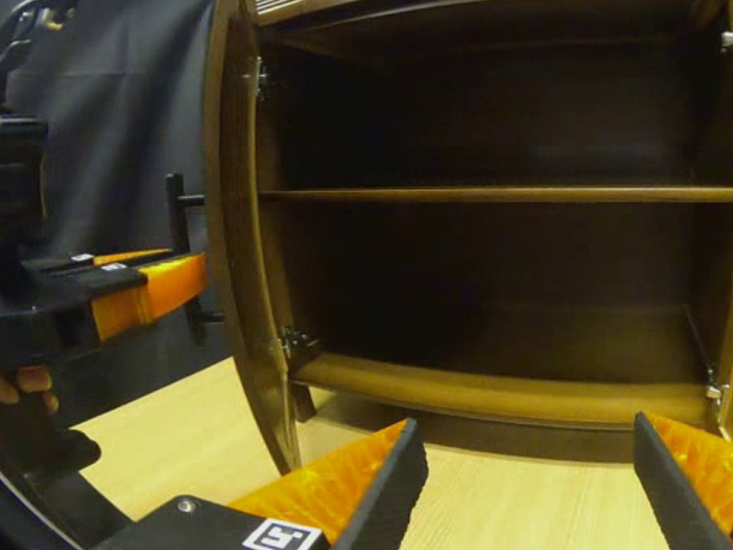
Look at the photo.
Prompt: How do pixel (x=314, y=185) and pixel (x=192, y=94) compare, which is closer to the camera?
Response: pixel (x=314, y=185)

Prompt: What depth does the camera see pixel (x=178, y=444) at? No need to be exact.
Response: roughly 25 inches

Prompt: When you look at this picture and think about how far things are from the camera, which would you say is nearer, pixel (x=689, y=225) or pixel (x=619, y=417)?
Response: pixel (x=619, y=417)

